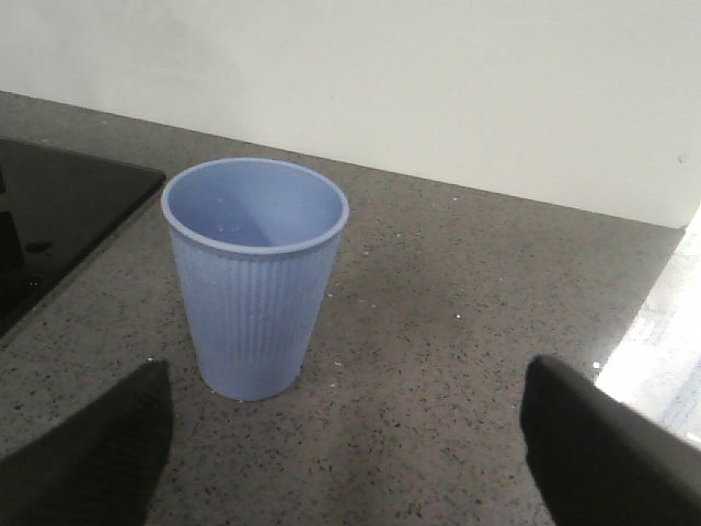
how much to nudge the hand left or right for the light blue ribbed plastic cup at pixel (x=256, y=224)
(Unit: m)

Probably 0.048 m to the left.

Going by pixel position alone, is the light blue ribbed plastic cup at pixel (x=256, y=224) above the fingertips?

Yes.

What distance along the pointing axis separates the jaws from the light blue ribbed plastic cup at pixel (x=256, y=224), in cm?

16.5 cm in the pointing direction.

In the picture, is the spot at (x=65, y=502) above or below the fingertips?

In the picture, the spot at (x=65, y=502) is below the fingertips.

